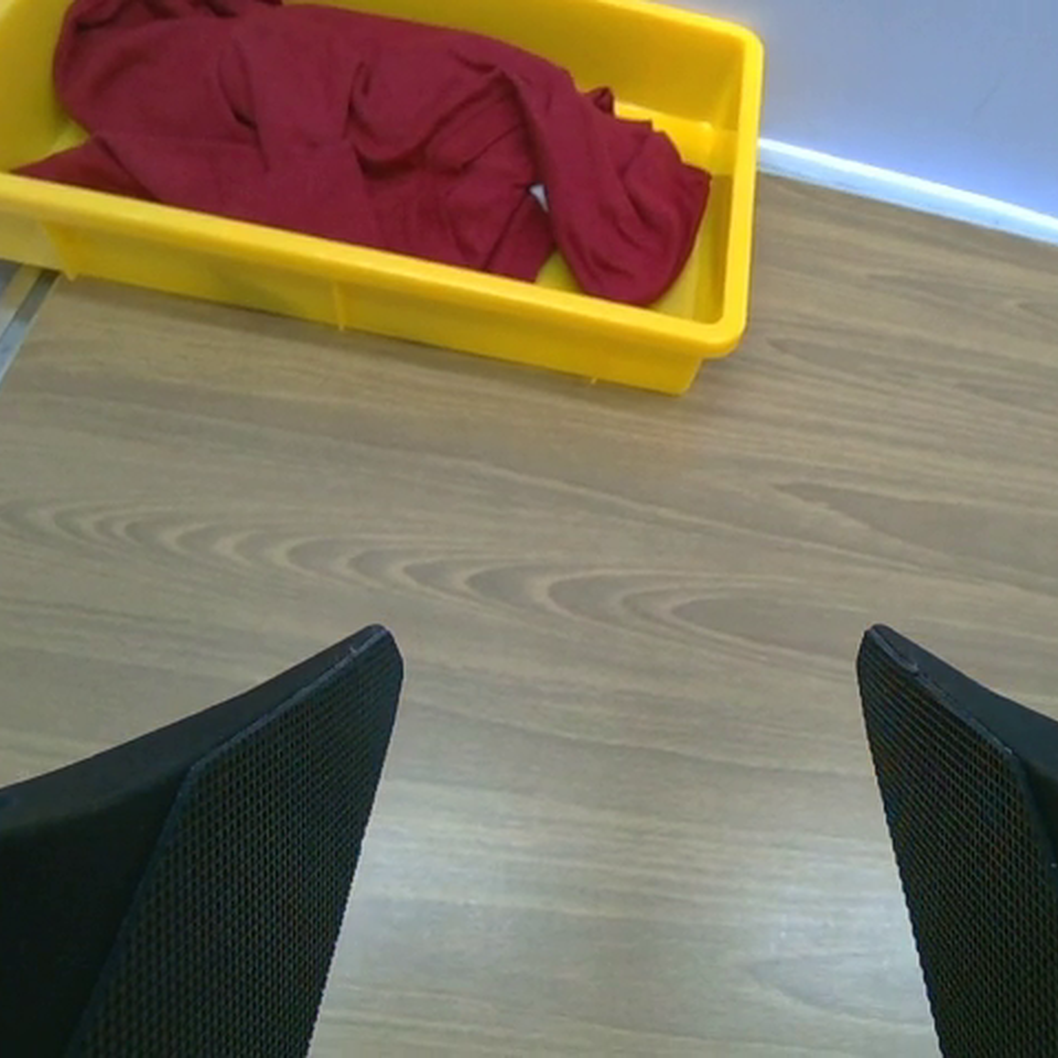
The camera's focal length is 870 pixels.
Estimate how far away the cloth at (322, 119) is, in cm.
44.3
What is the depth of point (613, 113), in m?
0.53
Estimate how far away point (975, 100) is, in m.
0.53
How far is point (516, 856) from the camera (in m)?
0.33
